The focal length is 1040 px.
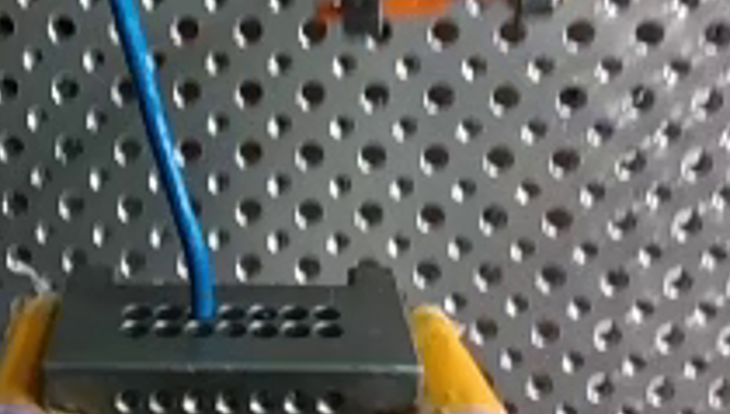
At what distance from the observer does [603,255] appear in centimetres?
35.7

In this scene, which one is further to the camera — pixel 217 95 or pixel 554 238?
pixel 554 238

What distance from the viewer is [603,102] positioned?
13.29 inches

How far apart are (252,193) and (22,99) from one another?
8.2 centimetres

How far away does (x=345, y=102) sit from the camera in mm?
335

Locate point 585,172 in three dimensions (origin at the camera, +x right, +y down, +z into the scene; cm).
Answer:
(6.9, -1.1, 34.6)

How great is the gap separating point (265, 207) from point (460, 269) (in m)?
0.068

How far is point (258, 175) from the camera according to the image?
1.125 feet

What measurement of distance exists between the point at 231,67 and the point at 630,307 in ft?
0.508

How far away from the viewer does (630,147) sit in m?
0.344

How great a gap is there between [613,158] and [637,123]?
1.3 cm

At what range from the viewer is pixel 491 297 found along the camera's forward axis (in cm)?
36.1

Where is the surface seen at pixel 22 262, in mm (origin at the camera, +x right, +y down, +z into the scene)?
(-120, 20, 356)

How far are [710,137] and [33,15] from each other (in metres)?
0.215

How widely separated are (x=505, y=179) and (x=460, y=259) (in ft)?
0.102

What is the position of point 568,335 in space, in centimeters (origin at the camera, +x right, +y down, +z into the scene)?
(6.8, 4.3, 36.7)

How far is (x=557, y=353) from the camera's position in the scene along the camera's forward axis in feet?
1.214

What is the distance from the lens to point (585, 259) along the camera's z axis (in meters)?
0.359

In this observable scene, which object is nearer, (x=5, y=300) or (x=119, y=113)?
(x=119, y=113)

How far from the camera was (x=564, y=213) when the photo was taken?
35.3 centimetres
